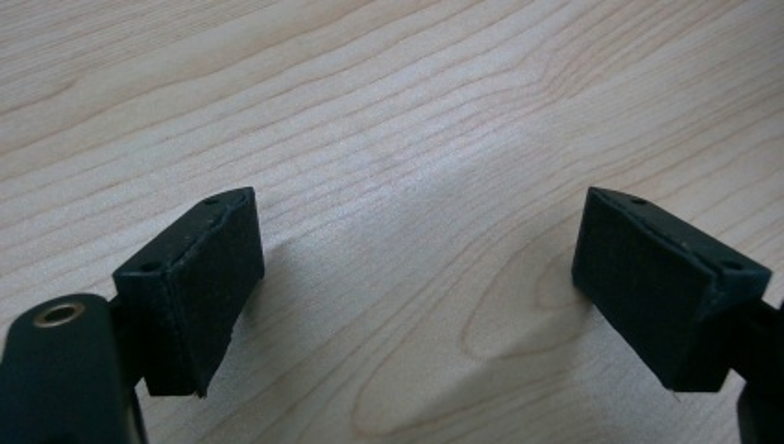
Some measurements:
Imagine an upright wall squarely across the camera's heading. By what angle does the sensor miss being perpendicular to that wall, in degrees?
Approx. 24 deg.
